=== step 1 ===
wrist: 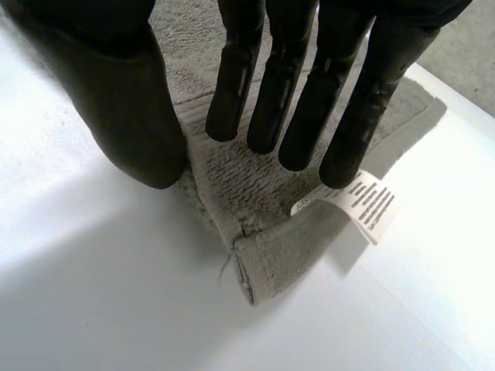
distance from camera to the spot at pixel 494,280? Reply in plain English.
The picture puts the spot at pixel 494,280 at a depth of 0.185 m.
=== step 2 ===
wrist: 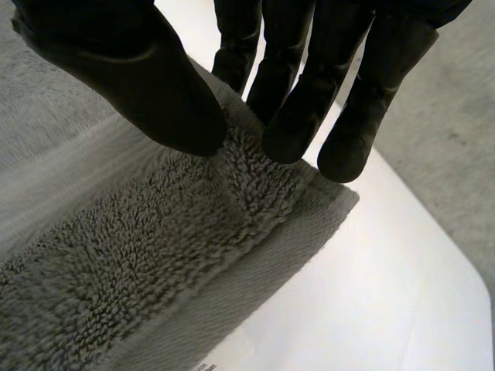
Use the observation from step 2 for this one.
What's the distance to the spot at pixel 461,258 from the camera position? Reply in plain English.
From the look of it, the spot at pixel 461,258 is 0.509 m from the camera.
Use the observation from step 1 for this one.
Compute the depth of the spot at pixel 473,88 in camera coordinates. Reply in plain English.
From the lens, the spot at pixel 473,88 is about 0.521 m away.
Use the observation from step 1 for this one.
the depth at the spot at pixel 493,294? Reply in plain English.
The spot at pixel 493,294 appears at a camera distance of 0.180 m.
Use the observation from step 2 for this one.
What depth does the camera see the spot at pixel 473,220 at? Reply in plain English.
The distance between the lens and the spot at pixel 473,220 is 0.504 m.
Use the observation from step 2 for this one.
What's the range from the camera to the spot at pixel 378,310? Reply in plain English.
Seen from the camera, the spot at pixel 378,310 lies at a depth of 0.293 m.
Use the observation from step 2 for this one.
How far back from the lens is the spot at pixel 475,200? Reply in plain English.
The z-distance from the camera to the spot at pixel 475,200 is 0.493 m.
